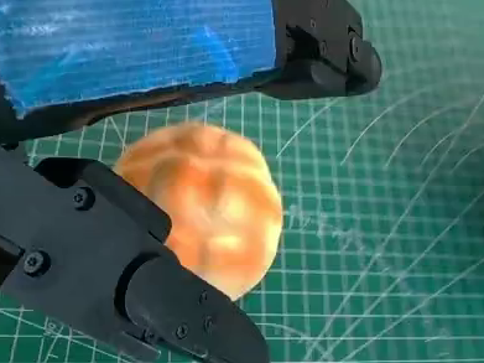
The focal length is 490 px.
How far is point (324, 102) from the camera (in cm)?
27.1
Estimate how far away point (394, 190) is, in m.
0.25
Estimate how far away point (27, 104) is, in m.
0.06
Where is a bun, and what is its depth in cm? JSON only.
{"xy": [209, 203], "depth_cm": 17.1}
